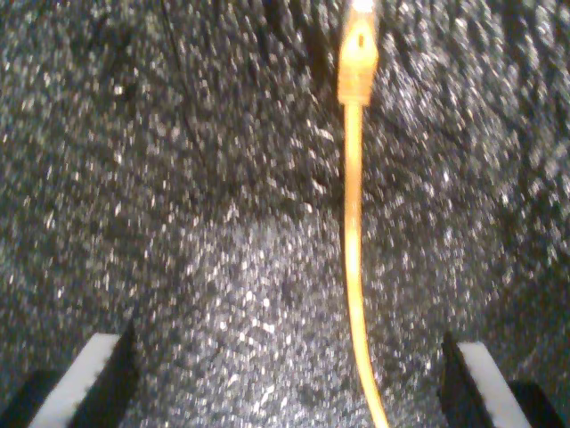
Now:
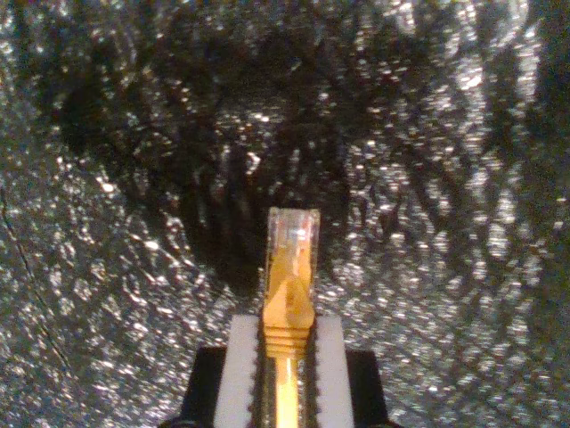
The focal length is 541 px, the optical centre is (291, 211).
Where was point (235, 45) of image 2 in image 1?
out of view
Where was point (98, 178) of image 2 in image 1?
out of view
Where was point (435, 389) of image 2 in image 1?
[507, 198]
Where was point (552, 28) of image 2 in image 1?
out of view
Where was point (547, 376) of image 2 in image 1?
out of view
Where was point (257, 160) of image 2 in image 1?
out of view
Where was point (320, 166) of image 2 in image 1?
out of view
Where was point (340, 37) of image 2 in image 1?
out of view
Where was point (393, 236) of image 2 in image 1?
[458, 26]
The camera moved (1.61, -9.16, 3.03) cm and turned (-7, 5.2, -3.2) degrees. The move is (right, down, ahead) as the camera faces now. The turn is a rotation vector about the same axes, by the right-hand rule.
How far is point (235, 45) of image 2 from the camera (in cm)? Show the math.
In image 1: out of view, so can't triangulate
Depth by eye ≈ 12.1 cm
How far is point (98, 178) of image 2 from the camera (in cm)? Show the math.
In image 1: out of view, so can't triangulate
Depth by eye ≈ 13.2 cm
